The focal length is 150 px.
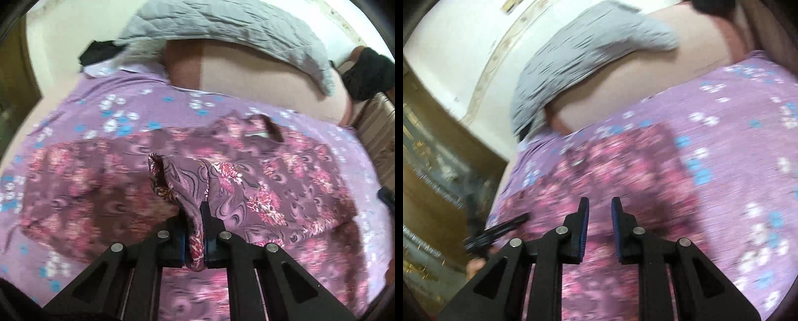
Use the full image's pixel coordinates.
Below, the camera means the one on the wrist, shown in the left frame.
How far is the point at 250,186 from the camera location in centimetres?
19.8

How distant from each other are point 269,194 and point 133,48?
571mm

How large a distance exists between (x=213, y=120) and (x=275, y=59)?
27.5 centimetres

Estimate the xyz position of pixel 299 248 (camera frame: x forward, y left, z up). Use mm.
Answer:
(154, -148, -116)

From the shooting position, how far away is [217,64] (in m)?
0.331

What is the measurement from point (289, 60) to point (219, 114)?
0.832 feet

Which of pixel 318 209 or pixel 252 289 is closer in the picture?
pixel 252 289

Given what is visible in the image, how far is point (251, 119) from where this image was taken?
0.286m

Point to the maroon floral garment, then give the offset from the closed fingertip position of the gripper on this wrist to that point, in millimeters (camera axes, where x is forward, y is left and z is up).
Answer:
(259, 187), offset (69, -92, 4)

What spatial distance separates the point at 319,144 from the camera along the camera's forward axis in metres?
0.263

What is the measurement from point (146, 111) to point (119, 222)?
0.222m

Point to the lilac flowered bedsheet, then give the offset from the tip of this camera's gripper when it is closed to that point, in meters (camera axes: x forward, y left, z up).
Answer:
(138,104), offset (0.165, 0.120, 0.168)

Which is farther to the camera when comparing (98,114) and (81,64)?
(81,64)

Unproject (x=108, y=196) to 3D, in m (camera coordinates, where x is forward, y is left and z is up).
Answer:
(0.170, 0.109, -0.039)

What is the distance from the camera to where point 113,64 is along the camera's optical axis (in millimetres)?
317

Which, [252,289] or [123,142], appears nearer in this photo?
[252,289]

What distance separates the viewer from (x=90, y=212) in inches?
6.05

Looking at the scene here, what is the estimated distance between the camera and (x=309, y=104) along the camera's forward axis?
14.85 inches

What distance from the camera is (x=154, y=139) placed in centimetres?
22.2
